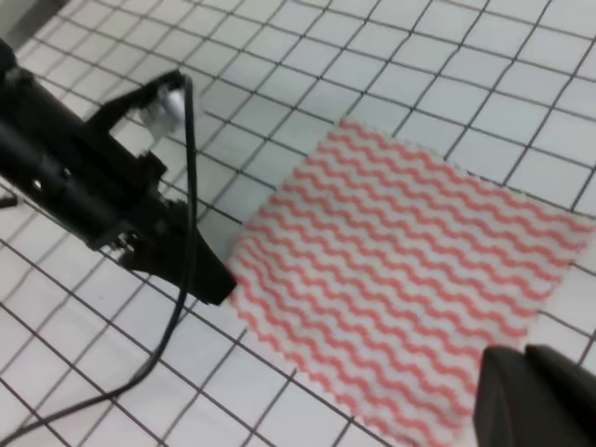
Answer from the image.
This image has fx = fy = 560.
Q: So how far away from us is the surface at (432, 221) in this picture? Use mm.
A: 400 millimeters.
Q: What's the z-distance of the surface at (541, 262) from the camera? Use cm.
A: 36.7 centimeters.
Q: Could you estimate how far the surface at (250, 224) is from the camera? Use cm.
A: 43.7 centimeters.
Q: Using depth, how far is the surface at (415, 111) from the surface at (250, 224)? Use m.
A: 0.163 meters.
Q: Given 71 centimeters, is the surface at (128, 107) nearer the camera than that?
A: Yes.
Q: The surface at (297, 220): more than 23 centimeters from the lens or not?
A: Yes.
